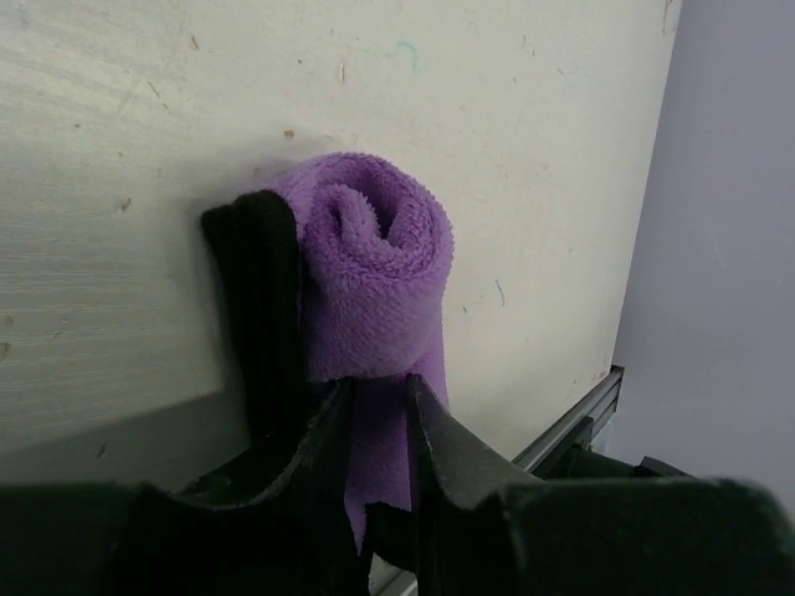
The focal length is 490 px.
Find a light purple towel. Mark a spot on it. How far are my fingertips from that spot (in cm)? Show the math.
Where the fingertips would meet: at (378, 382), depth: about 14.8 cm
Light purple towel: at (374, 230), depth: about 12.4 cm
Ahead = object depth - fingertip depth = 12.4 - 14.8 = -2.4 cm
Right of the fingertips: about 0.0 cm
Down from the fingertips: about -4.3 cm
Distance = sqrt(ahead^2 + right^2 + down^2) = sqrt((-2.4)^2 + 0.0^2 + (-4.3)^2) = 4.9 cm
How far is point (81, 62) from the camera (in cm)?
9.1
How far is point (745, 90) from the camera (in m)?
0.60
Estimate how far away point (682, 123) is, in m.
0.64
